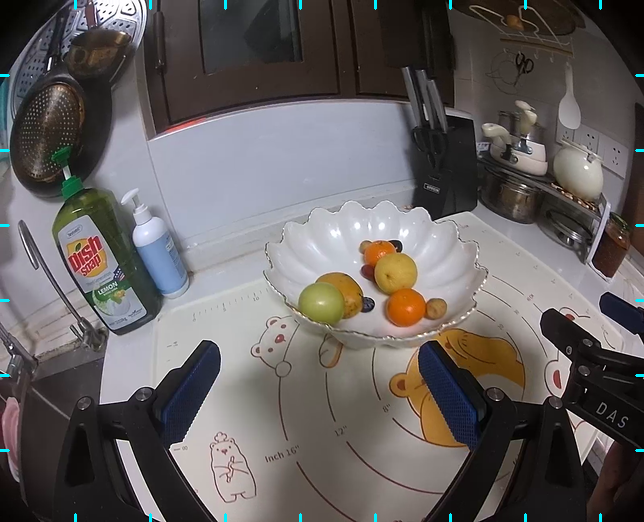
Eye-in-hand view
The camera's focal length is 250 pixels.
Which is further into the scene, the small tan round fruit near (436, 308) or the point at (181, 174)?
The point at (181, 174) is further.
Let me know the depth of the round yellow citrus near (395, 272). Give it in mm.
About 283 millimetres.
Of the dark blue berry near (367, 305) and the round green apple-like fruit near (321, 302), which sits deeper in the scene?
I'd go with the dark blue berry.
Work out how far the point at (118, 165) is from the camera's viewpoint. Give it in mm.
Roughly 262 millimetres.
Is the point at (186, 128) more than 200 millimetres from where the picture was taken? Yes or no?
yes
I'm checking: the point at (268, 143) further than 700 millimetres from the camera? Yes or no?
no
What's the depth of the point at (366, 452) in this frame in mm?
Its depth is about 177 millimetres.
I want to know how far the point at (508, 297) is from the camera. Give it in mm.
It's about 299 millimetres away.
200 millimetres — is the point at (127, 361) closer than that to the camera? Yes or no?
no
